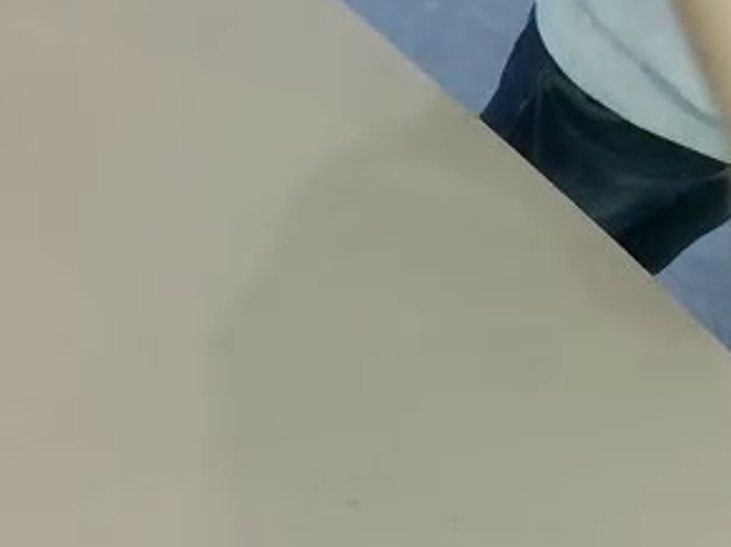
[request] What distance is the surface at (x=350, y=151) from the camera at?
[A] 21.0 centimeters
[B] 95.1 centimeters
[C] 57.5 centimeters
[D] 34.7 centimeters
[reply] C
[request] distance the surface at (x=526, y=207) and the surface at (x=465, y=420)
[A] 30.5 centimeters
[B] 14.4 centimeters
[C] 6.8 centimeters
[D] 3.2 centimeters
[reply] B
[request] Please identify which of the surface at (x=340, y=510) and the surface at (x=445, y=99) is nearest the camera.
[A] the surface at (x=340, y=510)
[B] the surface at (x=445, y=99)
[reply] A
